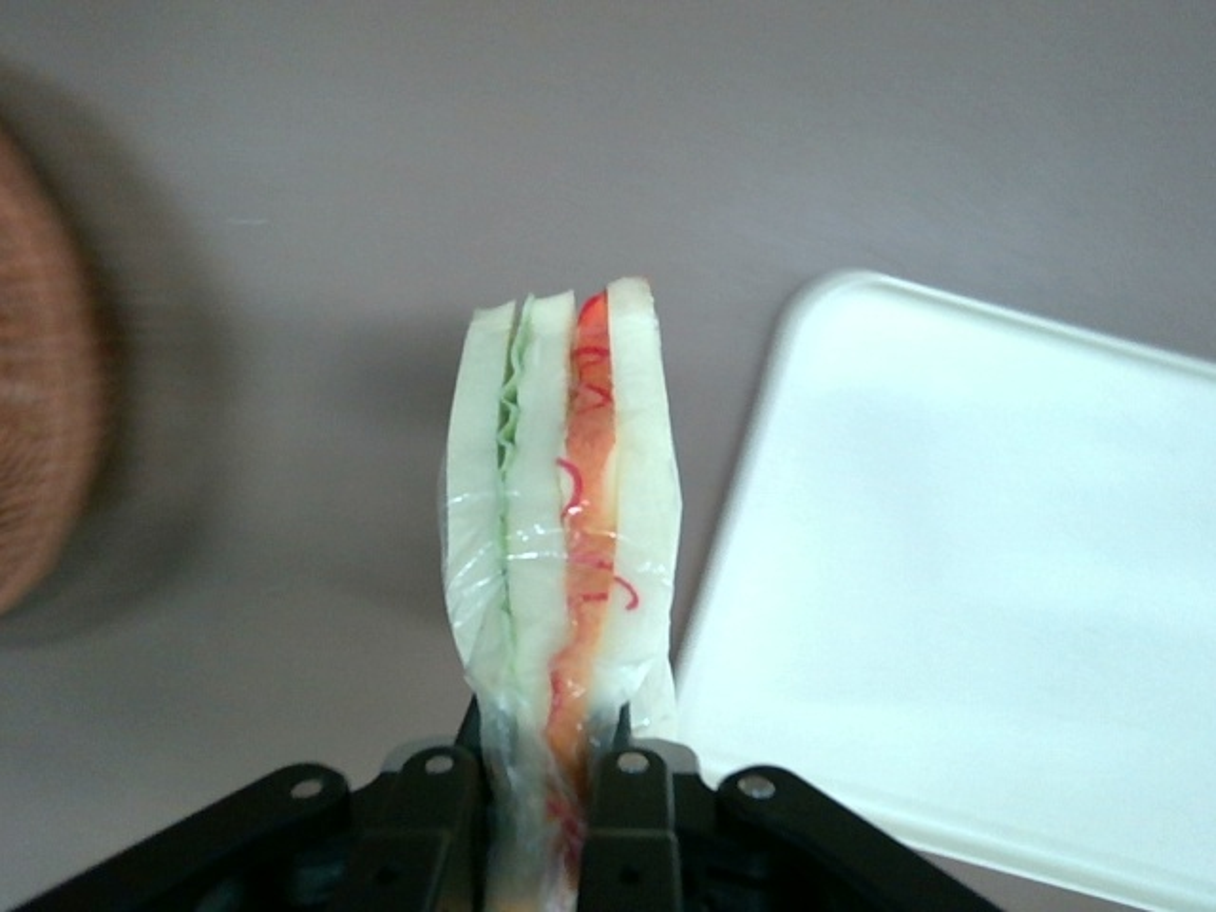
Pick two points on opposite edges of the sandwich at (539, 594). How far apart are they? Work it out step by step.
True span ≈ 4.4 cm
Opposite edges: (445, 594), (673, 594)
Apparent span = 673 - 445 = 228 px
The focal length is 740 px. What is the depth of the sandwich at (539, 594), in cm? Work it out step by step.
Depth = focal length * true span / apparent span = 740 * 4.4 / 228 = 14.3 cm
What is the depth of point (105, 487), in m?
0.371
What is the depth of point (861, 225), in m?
0.325
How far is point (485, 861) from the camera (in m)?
0.123
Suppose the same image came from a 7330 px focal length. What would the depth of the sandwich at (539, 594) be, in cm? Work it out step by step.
Depth = focal length * true span / apparent span = 7330 * 4.4 / 228 = 141.5 cm
